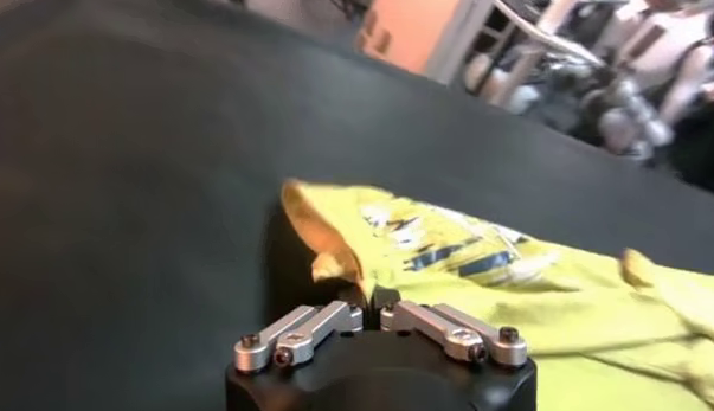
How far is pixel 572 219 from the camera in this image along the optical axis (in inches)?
18.23

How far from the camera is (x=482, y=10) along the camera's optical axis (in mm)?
1115

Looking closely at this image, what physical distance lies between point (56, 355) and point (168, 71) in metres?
0.26

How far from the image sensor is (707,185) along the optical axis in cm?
271.7

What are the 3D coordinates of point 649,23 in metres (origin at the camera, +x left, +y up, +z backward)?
(-1.376, 0.856, -1.824)

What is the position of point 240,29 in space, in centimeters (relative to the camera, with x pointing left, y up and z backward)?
(13.6, 20.7, -45.2)

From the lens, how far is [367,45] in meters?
1.70

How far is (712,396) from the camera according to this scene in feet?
0.92

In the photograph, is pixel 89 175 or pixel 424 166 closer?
pixel 89 175

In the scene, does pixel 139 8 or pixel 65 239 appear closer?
pixel 65 239

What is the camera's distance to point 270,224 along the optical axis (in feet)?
0.89

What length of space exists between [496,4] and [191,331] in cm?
163.6

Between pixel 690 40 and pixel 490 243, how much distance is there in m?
2.08

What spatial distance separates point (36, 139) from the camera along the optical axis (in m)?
0.24

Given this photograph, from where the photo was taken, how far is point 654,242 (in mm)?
515

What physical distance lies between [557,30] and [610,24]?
3427 millimetres

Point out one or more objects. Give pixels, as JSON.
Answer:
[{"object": "shirt", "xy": [541, 303]}]

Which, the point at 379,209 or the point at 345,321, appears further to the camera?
the point at 379,209
